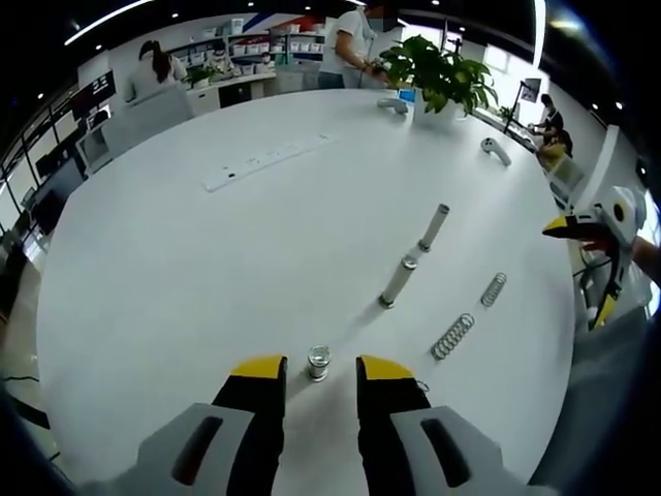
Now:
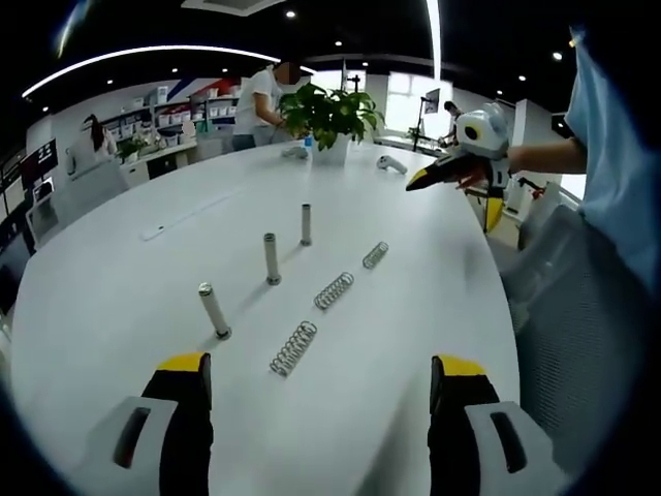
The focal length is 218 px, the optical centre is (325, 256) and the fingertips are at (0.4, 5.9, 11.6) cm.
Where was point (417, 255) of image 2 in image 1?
[528, 293]
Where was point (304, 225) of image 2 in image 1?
[431, 228]
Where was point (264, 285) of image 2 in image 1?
[376, 305]
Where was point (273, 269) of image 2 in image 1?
[392, 291]
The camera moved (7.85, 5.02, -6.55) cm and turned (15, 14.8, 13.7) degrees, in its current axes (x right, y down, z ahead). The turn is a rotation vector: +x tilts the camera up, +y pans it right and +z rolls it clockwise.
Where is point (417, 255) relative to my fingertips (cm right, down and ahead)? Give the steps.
Match in image 1: (528, 293)
Lens distortion: too large to triangulate
Estimated depth ≈ 29.8 cm
Right of the camera ≈ 13.5 cm
Down from the camera ≈ -0.1 cm
Offset = (right, down, depth) - fingertips = (13.5, -0.1, 29.8) - (0.4, 5.9, 11.6) = (13.1, -6.0, 18.2) cm
Between the fingers? no
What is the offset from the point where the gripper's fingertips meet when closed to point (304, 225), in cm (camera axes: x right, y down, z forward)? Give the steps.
Match in image 1: (431, 228)
Lens distortion: too large to triangulate
Estimated depth ≈ 29.0 cm
Right of the camera = (x - centre x) · depth / focal length = (304 - 325) · 29.0 / 218 = -2.8 cm
Down from the camera = (y - centre y) · depth / focal length = (225 - 256) · 29.0 / 218 = -4.1 cm
Offset = (right, down, depth) - fingertips = (-2.8, -4.1, 29.0) - (0.4, 5.9, 11.6) = (-3.2, -10.0, 17.4) cm
Between the fingers? no
